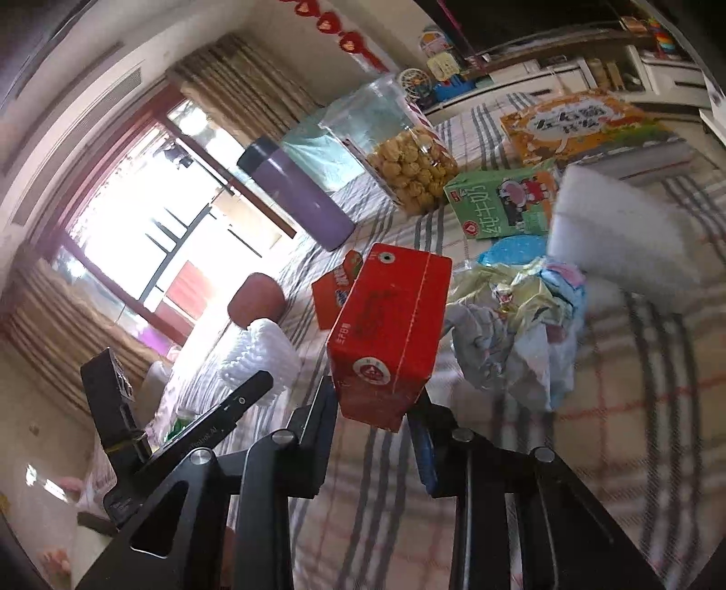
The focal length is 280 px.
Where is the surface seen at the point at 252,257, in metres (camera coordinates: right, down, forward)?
(-1.507, -0.702, 3.377)

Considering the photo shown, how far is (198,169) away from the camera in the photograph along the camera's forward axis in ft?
8.702

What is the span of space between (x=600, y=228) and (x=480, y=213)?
0.114 metres

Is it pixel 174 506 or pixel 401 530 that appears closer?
pixel 174 506

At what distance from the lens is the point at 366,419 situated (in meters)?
0.123

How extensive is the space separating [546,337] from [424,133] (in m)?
0.252

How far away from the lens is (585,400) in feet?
0.302

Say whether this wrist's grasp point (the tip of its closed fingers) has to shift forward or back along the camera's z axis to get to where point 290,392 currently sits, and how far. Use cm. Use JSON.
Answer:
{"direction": "forward", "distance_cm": 11.8}

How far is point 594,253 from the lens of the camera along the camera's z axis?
0.265ft

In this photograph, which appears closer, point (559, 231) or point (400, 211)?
point (559, 231)

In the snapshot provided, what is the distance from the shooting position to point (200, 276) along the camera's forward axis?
9.901 ft

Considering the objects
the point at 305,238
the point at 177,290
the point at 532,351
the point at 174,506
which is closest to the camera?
the point at 174,506

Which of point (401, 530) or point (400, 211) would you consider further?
point (400, 211)

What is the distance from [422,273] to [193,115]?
3.298 m

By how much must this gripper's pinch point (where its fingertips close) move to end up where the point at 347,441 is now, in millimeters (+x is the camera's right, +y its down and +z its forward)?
(-15, 51, 43)

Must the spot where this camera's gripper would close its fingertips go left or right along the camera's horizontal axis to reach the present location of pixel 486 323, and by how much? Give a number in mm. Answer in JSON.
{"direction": "right", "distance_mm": 43}

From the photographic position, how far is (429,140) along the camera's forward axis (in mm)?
250

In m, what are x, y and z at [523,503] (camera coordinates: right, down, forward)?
(0.045, 0.056, 0.057)

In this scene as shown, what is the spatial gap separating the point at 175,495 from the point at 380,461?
0.122 m

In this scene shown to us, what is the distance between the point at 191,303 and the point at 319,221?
11.041 feet

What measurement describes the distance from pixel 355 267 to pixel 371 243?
0.094 metres

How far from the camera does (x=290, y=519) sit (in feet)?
0.531

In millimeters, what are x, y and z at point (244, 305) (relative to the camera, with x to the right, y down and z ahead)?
(-176, -8, 368)

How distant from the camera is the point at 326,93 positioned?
79.13 inches

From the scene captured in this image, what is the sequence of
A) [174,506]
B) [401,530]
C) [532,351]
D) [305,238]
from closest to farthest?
[174,506], [532,351], [401,530], [305,238]

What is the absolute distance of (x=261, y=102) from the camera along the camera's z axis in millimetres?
1788

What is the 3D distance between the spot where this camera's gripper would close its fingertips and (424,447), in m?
0.051
